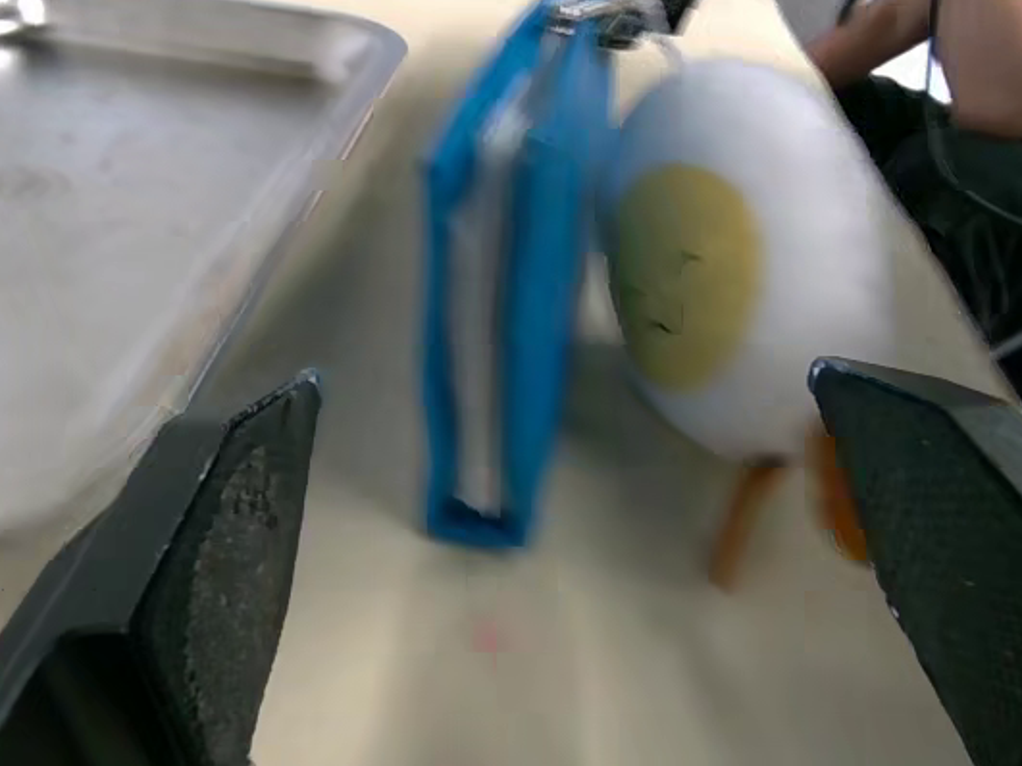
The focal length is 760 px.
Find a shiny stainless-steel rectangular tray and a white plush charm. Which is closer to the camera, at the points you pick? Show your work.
Shiny stainless-steel rectangular tray: at (104, 151), depth ≈ 26.5 cm
White plush charm: at (741, 206), depth ≈ 14.8 cm
Compare the depths: 14.8 < 26.5
Closer to the camera: white plush charm
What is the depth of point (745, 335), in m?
0.14
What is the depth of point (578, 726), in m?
0.12
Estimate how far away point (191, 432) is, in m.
0.07
